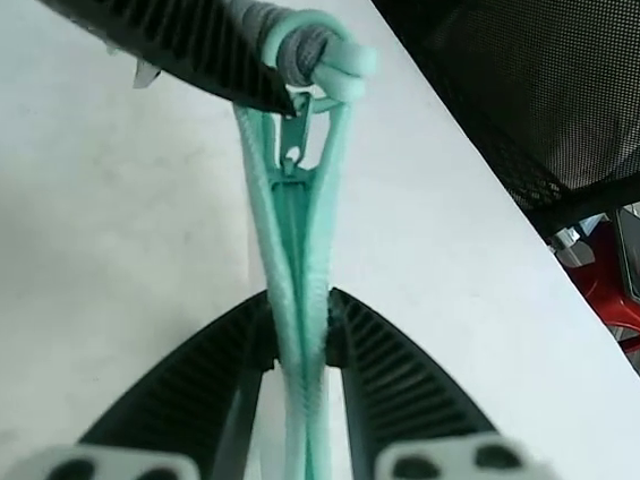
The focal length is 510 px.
Report the depth value at the pouch at (291,241). Give it in inches. Answer in JSON.

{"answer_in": 5.2}

How far away does the surface at (52,464) sit from the point where this was shot? Give it in inches. Answer in JSON.

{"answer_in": 3.0}

what depth is the surface at (312,360) at
Give it in inches. Answer in JSON.

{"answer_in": 5.0}

From where this photo was taken, how far away is the surface at (520,14)? Give it in inches. Answer in JSON.

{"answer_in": 25.0}

